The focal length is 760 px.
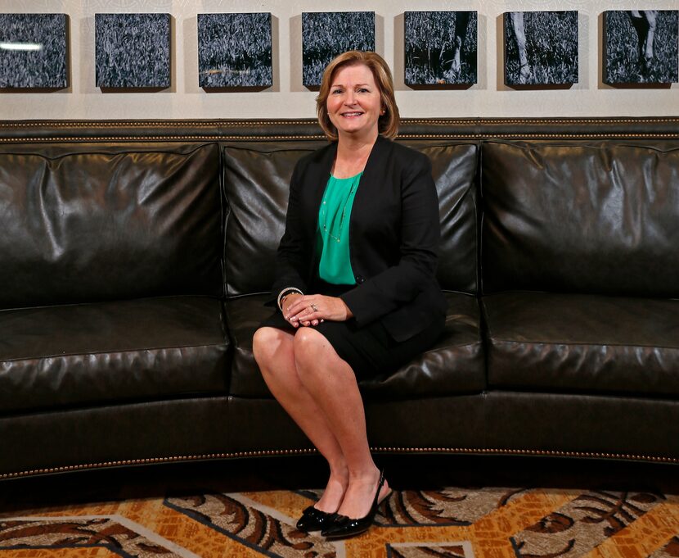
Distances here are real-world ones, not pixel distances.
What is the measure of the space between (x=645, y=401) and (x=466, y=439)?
48 cm

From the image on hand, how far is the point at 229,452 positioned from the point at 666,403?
1.16 m

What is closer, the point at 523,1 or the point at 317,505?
the point at 317,505

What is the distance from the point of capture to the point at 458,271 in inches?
101

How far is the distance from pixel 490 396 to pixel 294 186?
2.70ft

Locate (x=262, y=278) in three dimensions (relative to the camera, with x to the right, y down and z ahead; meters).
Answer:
(-0.26, 0.00, 2.55)

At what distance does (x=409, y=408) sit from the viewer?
2.04 metres

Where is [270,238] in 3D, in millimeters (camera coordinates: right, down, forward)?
(-230, -136, 2543)

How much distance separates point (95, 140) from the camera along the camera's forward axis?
2.88 m

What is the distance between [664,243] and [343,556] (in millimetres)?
1441

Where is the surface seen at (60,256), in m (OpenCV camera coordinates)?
(-0.89, -0.07, 2.43)

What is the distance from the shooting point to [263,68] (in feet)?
9.93

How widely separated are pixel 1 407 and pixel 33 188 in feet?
2.76

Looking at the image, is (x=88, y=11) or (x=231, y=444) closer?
(x=231, y=444)

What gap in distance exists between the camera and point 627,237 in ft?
8.09

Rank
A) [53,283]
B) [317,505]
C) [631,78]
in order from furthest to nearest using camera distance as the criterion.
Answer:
[631,78]
[53,283]
[317,505]

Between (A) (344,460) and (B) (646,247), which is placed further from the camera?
(B) (646,247)

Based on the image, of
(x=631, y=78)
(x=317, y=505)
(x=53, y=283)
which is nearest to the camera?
(x=317, y=505)

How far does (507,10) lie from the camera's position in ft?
9.93

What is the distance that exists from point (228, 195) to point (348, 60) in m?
0.69

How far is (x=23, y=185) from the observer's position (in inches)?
97.5

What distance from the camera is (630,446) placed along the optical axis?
6.65ft

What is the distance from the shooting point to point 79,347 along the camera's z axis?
6.55 ft
